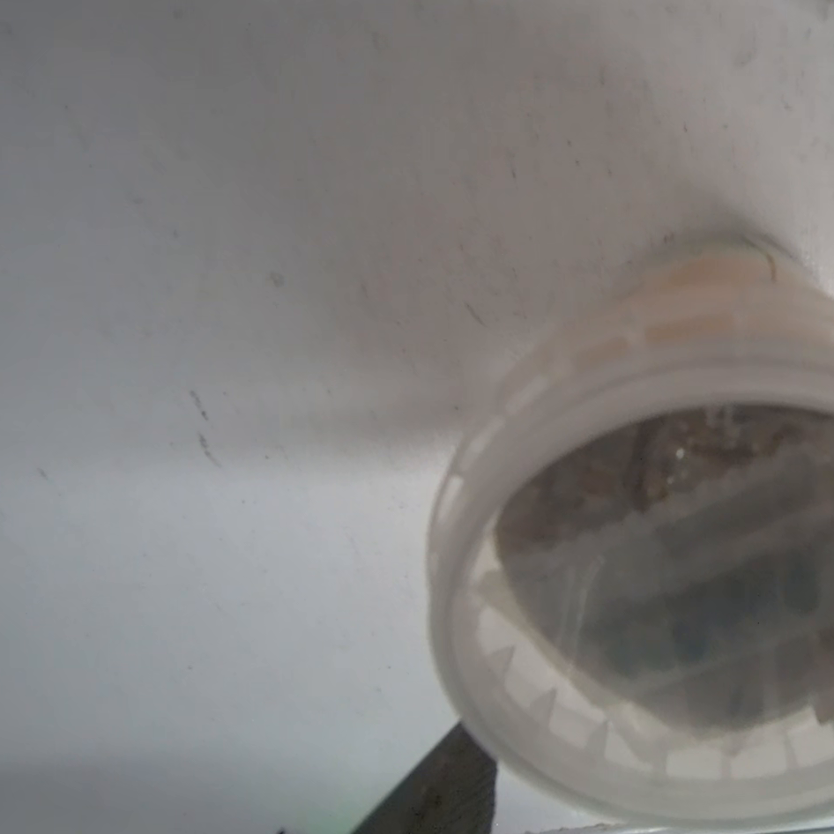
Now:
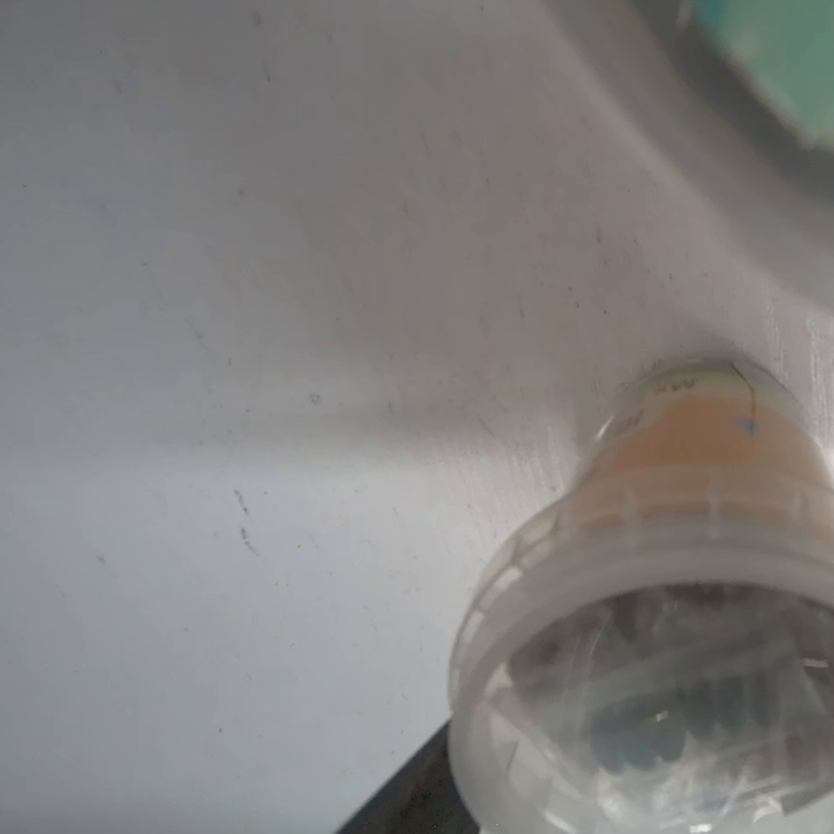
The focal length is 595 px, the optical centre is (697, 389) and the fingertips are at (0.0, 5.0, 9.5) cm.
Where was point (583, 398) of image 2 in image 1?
[583, 277]
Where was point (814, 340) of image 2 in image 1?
out of view
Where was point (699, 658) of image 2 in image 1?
[723, 535]
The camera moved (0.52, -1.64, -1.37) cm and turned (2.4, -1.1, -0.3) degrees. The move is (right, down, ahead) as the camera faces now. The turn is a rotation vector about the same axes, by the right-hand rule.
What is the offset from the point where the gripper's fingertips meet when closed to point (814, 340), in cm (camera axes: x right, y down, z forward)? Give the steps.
Match in image 1: out of view, so can't triangulate
Depth by eye ≈ 12.2 cm
Right of the camera = (x − centre x) × depth ÷ focal length = (814 − 697) × 12.2 ÷ 595 = 2.4 cm
Down from the camera = (y − centre y) × depth ÷ focal length = (340 − 389) × 12.2 ÷ 595 = -1.0 cm
From the fingertips = (right, down, depth) − fingertips = (2.4, -1.0, 12.2) − (0.0, 5.0, 9.5) = (2.4, -6.0, 2.7) cm
Would closing now pinch that exact spot? no
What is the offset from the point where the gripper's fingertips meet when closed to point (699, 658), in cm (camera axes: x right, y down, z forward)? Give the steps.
Match in image 1: (723, 535)
Lens distortion: small, but non-square pixels can throw off triangulation
Depth by eye ≈ 8.0 cm
Right of the camera ≈ 0.0 cm
Down from the camera ≈ 3.4 cm
From the fingertips = (right, down, depth) − fingertips = (0.0, 3.4, 8.0) − (0.0, 5.0, 9.5) = (0.0, -1.6, -1.5) cm
Would closing now pinch that exact spot? no
